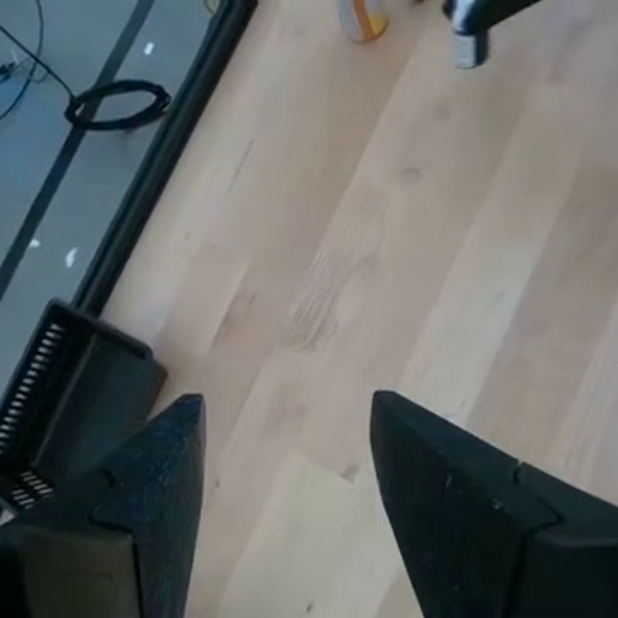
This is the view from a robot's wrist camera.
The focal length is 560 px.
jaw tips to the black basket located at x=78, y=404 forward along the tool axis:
31.5 cm
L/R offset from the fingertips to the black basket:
left by 14.1 cm
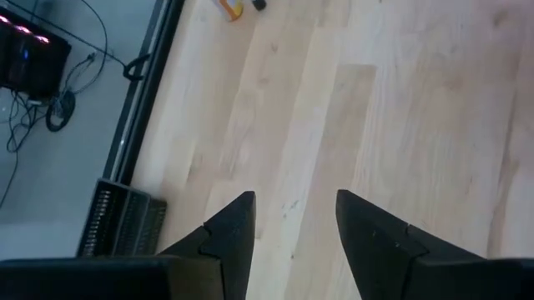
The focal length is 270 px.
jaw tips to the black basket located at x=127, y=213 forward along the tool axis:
28.0 cm
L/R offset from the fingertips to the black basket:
left by 24.3 cm
